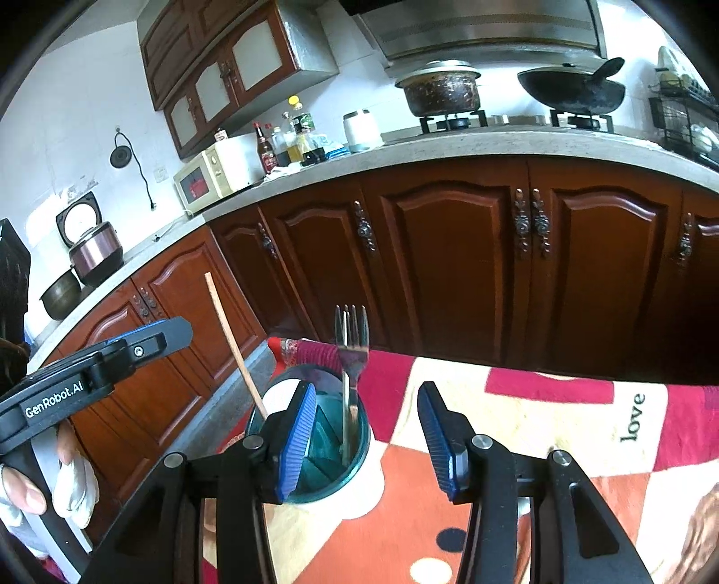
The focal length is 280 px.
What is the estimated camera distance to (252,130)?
1.22 m

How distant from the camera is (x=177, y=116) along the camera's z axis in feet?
3.35

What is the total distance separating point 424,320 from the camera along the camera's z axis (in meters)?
0.83

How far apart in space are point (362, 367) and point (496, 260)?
53.0 centimetres

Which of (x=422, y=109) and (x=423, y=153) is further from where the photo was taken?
(x=422, y=109)

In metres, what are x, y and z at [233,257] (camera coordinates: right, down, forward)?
(-0.563, -0.269, 1.096)

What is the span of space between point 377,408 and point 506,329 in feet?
1.73

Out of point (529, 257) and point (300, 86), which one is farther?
point (300, 86)

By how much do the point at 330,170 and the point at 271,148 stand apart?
609 millimetres

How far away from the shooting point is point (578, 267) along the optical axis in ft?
1.57

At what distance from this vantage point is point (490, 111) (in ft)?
2.40

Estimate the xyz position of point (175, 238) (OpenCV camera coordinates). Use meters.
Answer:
(-0.767, -0.331, 0.915)

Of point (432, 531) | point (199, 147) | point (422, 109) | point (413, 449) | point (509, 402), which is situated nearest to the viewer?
point (432, 531)

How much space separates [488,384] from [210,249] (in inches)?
46.66

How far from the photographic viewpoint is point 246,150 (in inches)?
43.46

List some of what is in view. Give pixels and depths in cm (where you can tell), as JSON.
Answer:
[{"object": "cloth", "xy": [517, 431], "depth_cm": 25.0}, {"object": "chopstick", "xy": [236, 351]}, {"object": "metal fork", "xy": [352, 355], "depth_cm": 19.7}]

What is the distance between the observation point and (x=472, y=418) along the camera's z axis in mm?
280

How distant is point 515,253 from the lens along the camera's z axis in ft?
1.81
